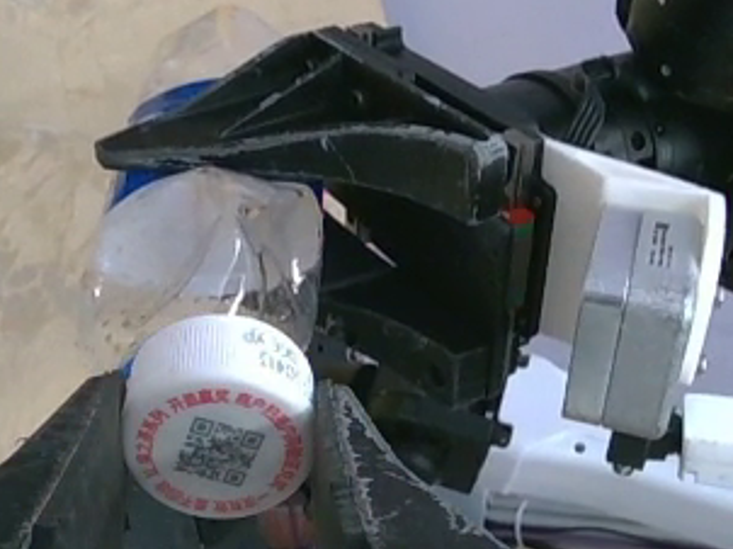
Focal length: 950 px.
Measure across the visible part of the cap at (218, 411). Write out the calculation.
Physical span ≈ 3.1 cm
Endpoints: (215, 515), (221, 316)
Apparent span = √((221 - 215)² + (515 - 316)²) = 199 px
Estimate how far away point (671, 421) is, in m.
0.22
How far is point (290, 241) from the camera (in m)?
0.25
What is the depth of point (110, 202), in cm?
27.1
